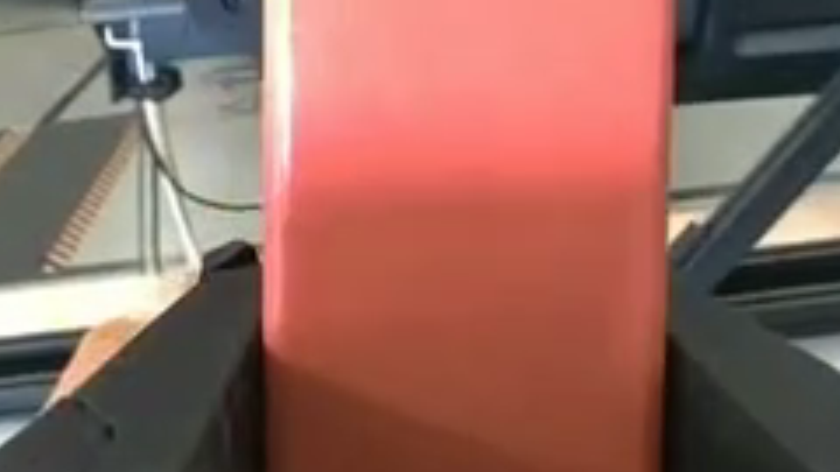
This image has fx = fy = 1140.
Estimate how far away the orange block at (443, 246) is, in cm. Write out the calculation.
Actual span ≈ 2.8 cm
Edges: (267, 246), (663, 246)
Apparent span = 663 - 267 = 396 px
Depth = focal length * actual span / apparent span = 1140 * 2.8 / 396 = 8.1 cm
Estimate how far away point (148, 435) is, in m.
0.069
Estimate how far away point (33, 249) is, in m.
2.928
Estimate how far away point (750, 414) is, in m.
0.073
